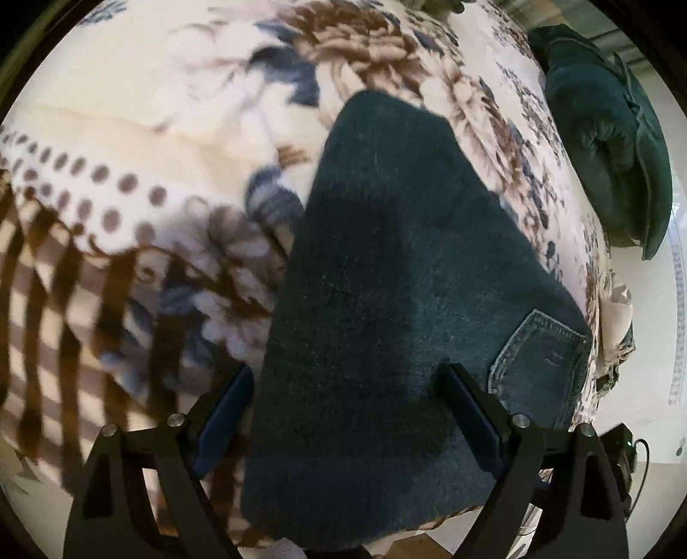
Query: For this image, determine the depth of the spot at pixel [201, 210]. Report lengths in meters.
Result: I'd estimate 0.105 m.
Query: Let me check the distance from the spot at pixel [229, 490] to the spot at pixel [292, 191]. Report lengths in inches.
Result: That's roughly 6.5 in.
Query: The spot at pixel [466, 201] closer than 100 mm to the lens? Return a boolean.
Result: false
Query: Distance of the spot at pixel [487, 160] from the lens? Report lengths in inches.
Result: 8.0 in, roughly.
